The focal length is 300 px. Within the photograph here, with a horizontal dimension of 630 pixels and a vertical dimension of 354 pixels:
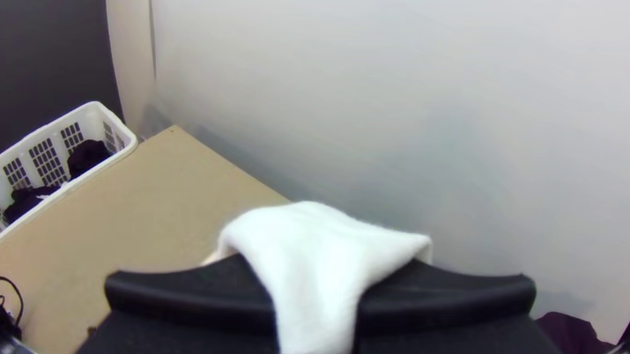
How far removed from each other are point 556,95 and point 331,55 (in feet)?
1.409

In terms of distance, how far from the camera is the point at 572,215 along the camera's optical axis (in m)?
0.423

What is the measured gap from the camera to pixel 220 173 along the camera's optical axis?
69.8 cm

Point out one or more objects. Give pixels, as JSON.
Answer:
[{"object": "t-shirt", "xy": [313, 261]}]

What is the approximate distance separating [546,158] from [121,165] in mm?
935

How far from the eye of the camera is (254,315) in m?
0.043

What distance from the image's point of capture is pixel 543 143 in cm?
40.8

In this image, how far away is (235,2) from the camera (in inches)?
24.79

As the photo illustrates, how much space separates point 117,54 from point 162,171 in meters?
1.018

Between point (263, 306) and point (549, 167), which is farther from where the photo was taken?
point (549, 167)

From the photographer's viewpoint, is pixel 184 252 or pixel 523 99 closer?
pixel 523 99

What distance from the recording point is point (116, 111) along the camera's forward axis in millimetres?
1464

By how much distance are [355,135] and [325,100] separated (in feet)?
0.322

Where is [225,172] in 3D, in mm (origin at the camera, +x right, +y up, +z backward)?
(-214, 10, -700)

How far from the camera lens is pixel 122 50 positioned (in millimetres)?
1149

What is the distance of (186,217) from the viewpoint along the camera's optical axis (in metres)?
0.588

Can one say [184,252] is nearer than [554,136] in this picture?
No

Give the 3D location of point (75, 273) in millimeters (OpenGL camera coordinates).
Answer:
(-467, -200, -431)
